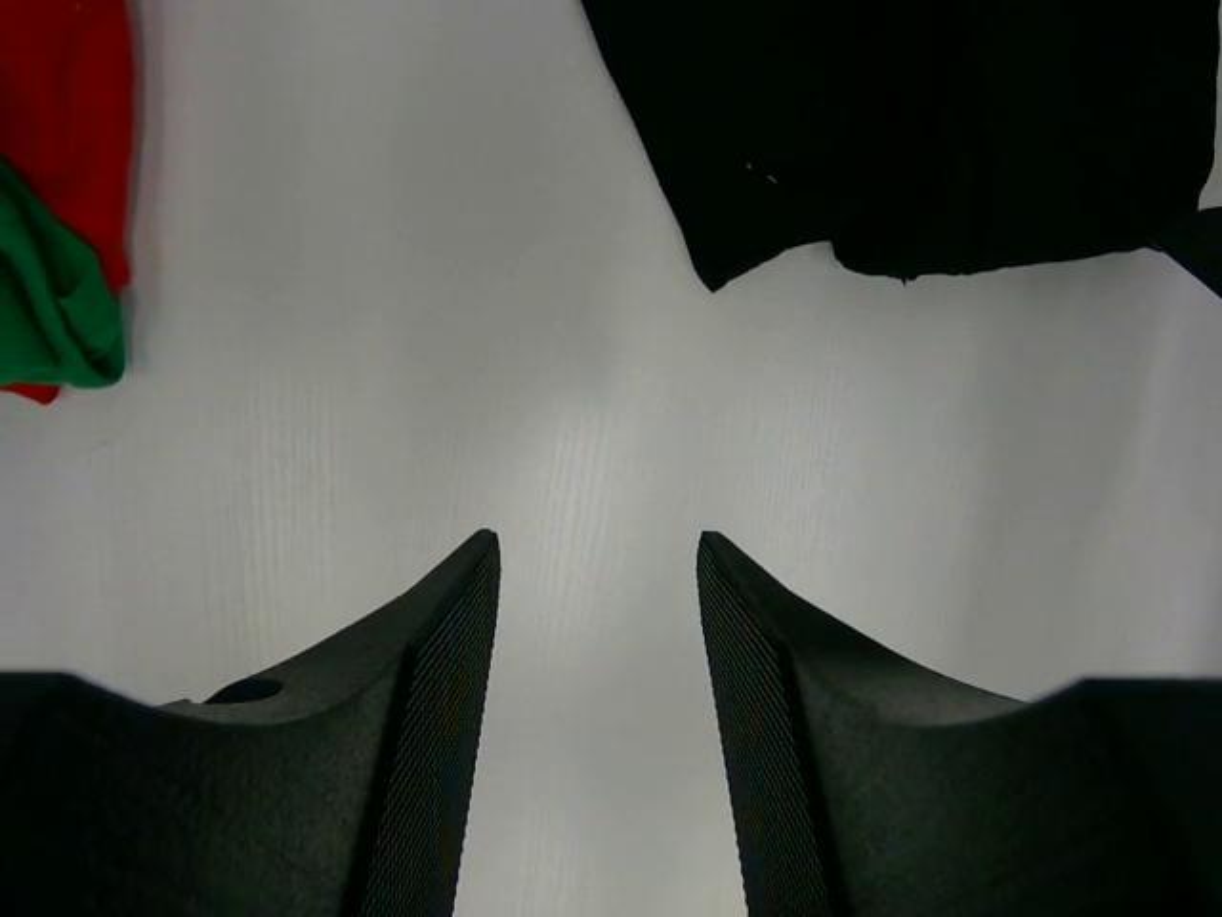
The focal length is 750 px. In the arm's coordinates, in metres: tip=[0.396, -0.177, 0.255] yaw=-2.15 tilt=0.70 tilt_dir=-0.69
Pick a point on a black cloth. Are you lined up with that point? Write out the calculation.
Black cloth: at (936, 134)
Going straight down, the gripper lands at: (554, 411)
Error right in the image ~ 0.182 m
Error up in the image ~ 0.135 m
Image right, in the arm's axes = (cos(yaw), sin(yaw)) = (cos(-2.15), sin(-2.15)) = (-0.547, -0.837)
Image up, in the arm's axes = (-sin(yaw), cos(yaw)) = (0.837, -0.547)
Move = error right * image right + error up * image up = 0.182 * (-0.547, -0.837) + 0.135 * (0.837, -0.547) = (0.013, -0.226) m
Goal = tip + move = (0.396, -0.177) + (0.013, -0.226) = (0.409, -0.403) m
Length of the move = sqrt(0.013**2 + (-0.226)**2) = 0.226 m
Lined up (within 0.02 m)? 0.226 >= 0.02, so no
